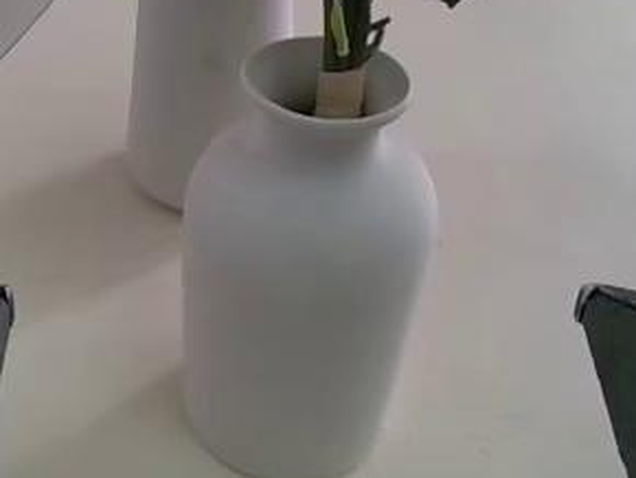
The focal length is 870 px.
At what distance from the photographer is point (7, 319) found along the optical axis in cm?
9.9

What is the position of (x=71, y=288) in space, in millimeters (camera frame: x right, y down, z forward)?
(-103, 21, 353)

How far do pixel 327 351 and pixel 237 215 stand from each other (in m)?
0.049

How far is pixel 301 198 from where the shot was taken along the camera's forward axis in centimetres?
23.2

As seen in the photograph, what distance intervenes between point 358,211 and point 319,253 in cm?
1.5

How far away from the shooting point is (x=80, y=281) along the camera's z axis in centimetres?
35.6

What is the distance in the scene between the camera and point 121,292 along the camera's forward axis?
13.92 inches

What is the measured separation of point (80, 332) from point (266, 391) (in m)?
0.106

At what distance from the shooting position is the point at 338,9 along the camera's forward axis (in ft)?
0.742

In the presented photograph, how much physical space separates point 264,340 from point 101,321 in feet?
0.371

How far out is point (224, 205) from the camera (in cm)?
24.1

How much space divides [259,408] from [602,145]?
0.927 feet

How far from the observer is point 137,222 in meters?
0.388

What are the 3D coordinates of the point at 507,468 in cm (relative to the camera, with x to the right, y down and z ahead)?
(6.5, 8.0, 30.9)

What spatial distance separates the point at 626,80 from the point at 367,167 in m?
0.347

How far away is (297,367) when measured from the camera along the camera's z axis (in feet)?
0.838

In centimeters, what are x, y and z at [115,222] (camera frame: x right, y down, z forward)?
(-9.3, -0.7, 38.7)

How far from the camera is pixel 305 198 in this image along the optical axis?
0.232 m
